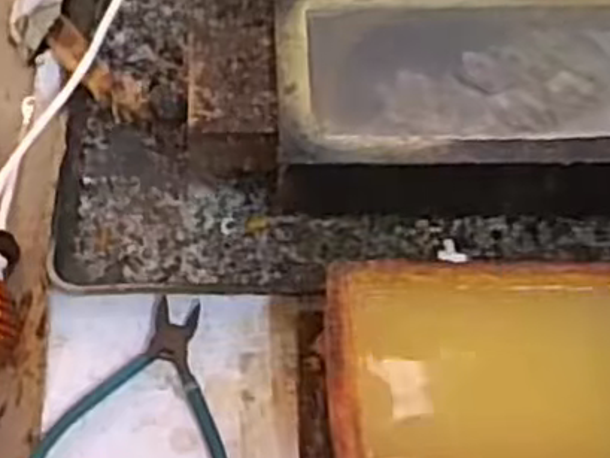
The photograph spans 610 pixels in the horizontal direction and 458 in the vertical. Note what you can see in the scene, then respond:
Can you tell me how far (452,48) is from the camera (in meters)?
0.64

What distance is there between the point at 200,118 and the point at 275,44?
0.07 m

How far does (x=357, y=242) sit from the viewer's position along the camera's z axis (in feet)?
2.17

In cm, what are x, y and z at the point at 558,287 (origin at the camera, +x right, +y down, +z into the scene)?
(14.4, 3.3, 58.8)

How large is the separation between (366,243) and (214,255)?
0.10m

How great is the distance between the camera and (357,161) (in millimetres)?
596

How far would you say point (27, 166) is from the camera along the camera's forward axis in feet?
2.21

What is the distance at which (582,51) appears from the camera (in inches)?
25.46

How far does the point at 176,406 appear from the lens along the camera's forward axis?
0.61 metres

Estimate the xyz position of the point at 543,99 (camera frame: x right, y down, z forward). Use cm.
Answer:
(14.5, -8.1, 62.7)

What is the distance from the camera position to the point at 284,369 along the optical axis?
62.0cm

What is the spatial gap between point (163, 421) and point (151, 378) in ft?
0.10

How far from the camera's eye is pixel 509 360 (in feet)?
1.87

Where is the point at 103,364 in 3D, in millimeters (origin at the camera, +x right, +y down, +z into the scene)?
(-130, 87, 617)

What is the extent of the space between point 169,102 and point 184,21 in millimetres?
128

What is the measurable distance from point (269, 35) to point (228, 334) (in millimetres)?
200

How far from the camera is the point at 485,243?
0.67 metres
